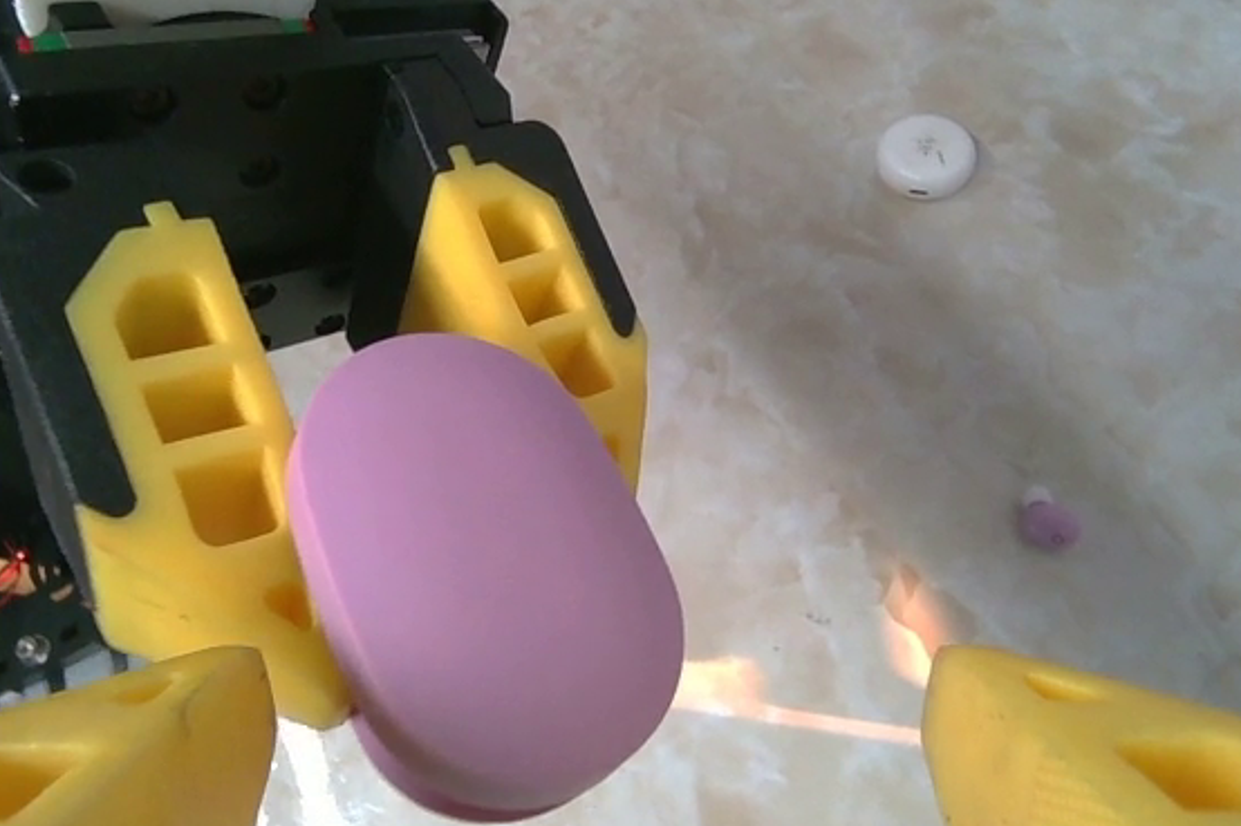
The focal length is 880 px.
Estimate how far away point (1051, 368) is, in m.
0.401
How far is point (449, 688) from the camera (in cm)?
9.5
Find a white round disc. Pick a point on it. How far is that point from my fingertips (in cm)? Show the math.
Where the fingertips would meet: pixel (600, 691), depth ≈ 9.3 cm
White round disc: pixel (924, 153), depth ≈ 44.9 cm
Forward = object depth − fingertip depth = 44.9 − 9.3 = 35.6 cm
Right of the fingertips ≈ 16.8 cm
Down from the fingertips ≈ -14.0 cm
Distance = √(forward² + right² + down²) = √(35.6² + 16.8² + (-14.0)²) = 41.8 cm
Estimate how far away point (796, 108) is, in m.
0.504
